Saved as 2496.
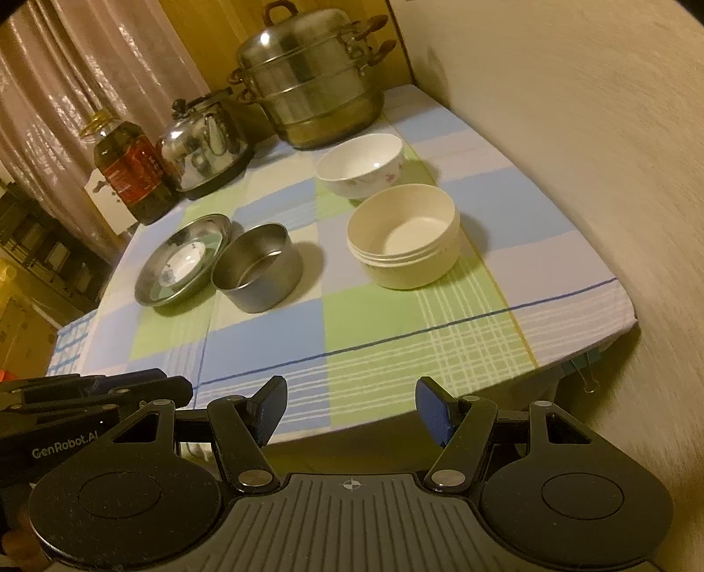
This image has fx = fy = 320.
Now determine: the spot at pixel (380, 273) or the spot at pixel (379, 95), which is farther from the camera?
the spot at pixel (379, 95)
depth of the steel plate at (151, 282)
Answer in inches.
21.0 inches
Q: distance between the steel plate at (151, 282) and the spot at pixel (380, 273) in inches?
17.6 inches
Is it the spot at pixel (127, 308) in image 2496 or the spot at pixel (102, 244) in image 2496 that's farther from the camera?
the spot at pixel (102, 244) in image 2496
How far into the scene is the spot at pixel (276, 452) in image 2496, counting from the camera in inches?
11.3 inches
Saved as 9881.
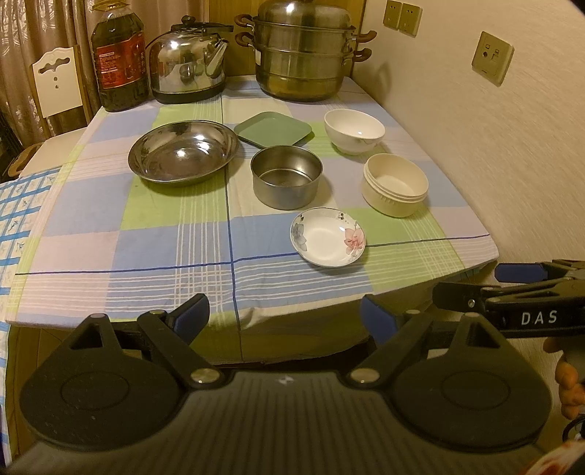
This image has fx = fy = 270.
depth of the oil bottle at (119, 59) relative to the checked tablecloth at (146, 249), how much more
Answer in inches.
6.1 inches
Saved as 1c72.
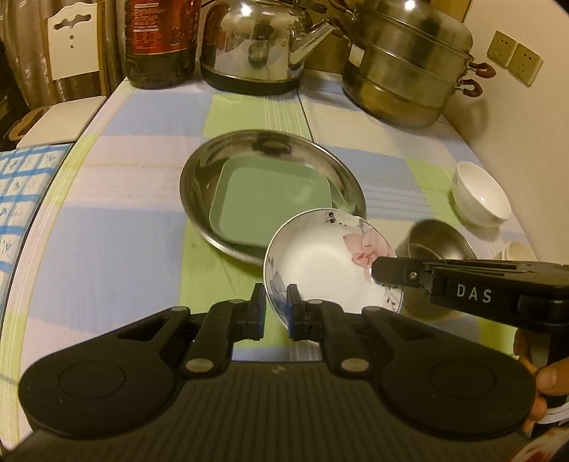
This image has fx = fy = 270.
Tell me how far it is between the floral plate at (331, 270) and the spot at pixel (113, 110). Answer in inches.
18.5 inches
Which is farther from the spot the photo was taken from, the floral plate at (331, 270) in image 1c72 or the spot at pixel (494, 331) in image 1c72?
the spot at pixel (494, 331) in image 1c72
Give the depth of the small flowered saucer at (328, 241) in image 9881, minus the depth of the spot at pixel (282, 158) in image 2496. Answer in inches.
-11.6 inches
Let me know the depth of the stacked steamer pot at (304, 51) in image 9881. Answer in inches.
22.6 inches
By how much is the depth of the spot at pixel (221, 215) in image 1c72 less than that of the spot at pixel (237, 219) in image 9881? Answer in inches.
4.6 inches
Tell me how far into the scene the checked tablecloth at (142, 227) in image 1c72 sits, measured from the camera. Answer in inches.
10.6 inches
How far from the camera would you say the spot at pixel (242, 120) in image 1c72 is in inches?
16.6 inches
